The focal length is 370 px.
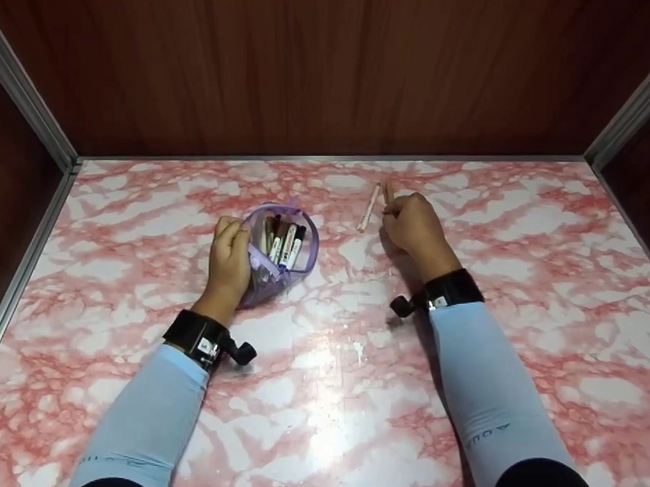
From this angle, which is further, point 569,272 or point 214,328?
point 569,272

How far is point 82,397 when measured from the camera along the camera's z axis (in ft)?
1.670

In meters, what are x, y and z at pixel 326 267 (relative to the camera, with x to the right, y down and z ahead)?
(0.001, 0.043, 0.667)

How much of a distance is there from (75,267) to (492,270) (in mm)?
737

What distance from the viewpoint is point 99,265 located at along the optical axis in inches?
24.85

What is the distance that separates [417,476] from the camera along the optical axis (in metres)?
0.497

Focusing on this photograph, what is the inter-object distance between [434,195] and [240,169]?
40.6 centimetres

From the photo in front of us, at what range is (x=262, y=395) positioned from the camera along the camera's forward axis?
533mm

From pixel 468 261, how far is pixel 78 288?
684mm

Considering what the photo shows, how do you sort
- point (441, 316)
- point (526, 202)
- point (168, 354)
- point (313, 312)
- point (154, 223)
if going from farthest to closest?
point (526, 202), point (154, 223), point (313, 312), point (441, 316), point (168, 354)

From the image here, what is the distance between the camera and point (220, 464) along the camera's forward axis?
1.577 ft

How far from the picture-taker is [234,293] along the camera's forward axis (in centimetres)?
55.8

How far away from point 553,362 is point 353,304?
309mm

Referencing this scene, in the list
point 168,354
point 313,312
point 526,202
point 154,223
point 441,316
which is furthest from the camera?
point 526,202

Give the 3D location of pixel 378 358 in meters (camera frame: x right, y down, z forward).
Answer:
(0.079, 0.175, 0.580)

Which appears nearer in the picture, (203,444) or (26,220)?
(203,444)

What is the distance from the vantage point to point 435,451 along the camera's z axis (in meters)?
0.514

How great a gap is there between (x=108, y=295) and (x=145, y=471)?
30.5 centimetres

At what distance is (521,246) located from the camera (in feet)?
2.374

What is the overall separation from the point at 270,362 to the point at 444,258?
1.015ft

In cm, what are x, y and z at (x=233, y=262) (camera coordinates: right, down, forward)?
(-13.9, 2.9, 55.4)

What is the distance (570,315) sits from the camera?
2.130 ft

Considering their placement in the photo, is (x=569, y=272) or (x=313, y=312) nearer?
(x=313, y=312)
